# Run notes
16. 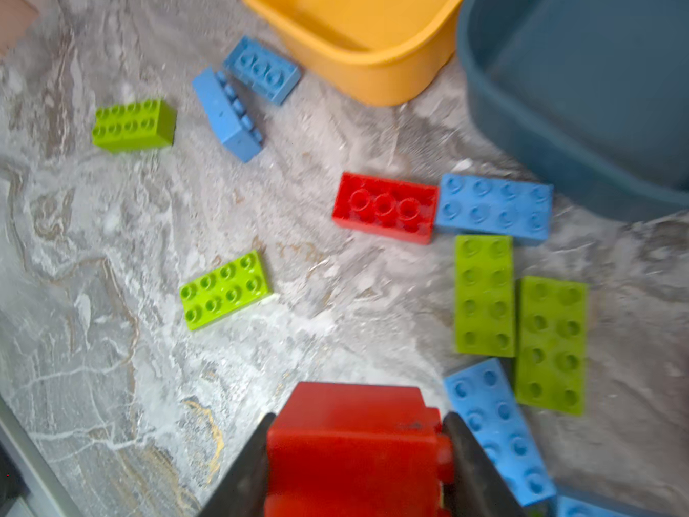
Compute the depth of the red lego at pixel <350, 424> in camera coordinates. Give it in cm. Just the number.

8.3

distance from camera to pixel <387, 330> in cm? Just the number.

22.3

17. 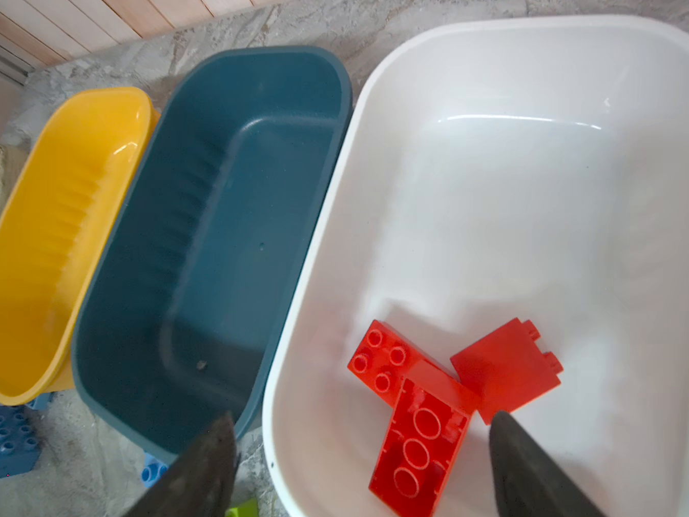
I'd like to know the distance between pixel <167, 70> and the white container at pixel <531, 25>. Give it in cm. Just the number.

39.6

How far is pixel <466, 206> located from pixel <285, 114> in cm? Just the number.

17.4

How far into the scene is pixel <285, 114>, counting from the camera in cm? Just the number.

29.4

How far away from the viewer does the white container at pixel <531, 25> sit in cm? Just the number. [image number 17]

16.1

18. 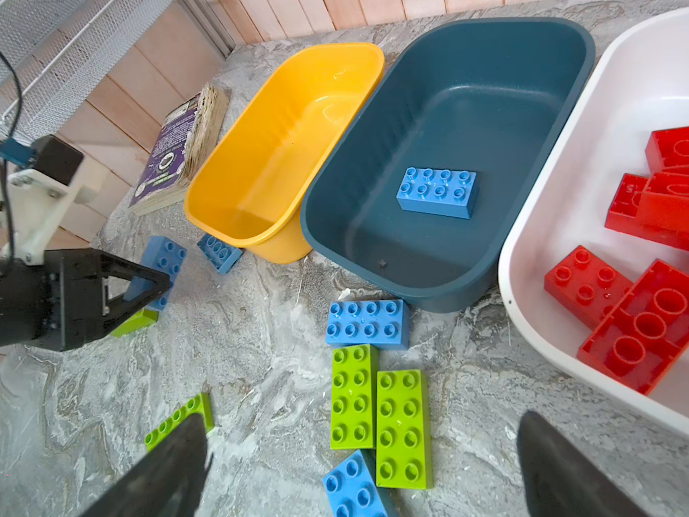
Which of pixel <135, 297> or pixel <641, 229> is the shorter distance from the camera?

pixel <641, 229>

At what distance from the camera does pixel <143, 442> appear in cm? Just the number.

34.1

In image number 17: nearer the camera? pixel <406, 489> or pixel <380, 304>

pixel <406, 489>

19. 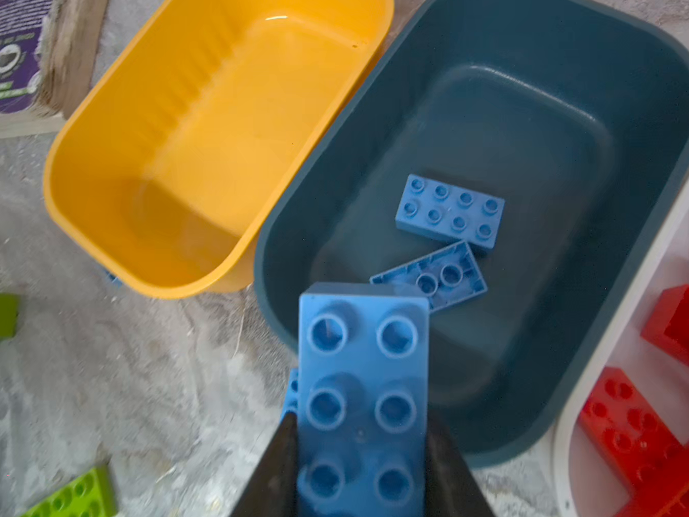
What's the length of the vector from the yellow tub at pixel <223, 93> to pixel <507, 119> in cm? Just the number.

23.5

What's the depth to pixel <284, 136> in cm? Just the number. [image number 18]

44.3

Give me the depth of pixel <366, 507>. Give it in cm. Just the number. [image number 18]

21.4

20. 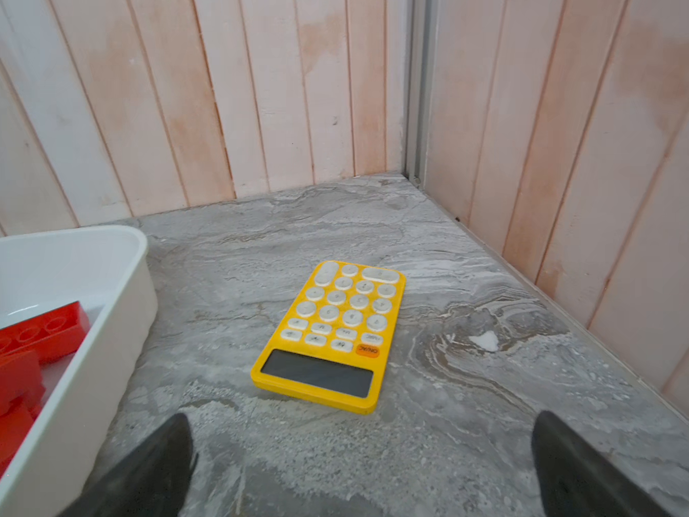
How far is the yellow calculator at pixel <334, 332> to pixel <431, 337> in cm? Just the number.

7.6

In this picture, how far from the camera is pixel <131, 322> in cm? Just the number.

24.8

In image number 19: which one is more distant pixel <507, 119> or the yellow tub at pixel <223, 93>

yellow tub at pixel <223, 93>

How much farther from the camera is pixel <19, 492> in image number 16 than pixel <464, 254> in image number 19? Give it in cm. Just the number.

6.3

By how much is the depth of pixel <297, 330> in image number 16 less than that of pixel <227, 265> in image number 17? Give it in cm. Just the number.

5.0

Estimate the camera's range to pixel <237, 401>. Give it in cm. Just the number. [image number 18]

31.3

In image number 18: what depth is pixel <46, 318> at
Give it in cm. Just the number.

25.9

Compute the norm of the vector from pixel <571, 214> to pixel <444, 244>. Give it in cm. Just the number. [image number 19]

8.5

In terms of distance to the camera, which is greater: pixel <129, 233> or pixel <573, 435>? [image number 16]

pixel <129, 233>

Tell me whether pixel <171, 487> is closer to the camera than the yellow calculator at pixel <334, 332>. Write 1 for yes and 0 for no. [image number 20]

1

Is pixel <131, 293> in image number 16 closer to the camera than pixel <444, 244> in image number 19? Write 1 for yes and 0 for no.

0

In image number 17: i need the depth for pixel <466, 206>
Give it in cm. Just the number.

21.6

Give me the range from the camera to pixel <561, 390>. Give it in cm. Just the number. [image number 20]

23.0

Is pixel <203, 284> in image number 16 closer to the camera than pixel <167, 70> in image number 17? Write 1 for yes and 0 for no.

1

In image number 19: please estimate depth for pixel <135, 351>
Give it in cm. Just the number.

26.4

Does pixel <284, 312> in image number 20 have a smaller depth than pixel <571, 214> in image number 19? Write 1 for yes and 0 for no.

0

